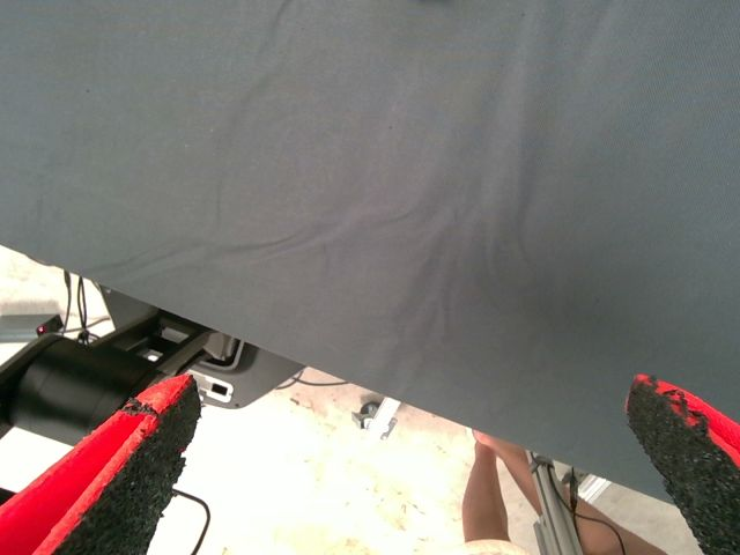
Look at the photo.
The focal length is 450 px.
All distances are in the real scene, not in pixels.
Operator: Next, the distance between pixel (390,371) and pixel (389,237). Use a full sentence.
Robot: Measured point to point, pixel (390,371) and pixel (389,237) are 104 mm apart.
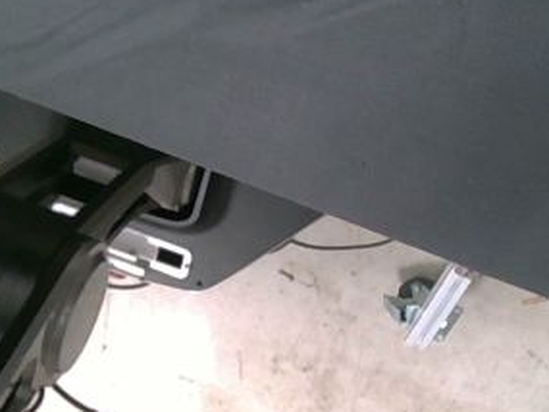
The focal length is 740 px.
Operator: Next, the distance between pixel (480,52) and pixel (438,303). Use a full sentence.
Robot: Measured point to point, pixel (480,52) and pixel (438,303) are 980 mm apart.
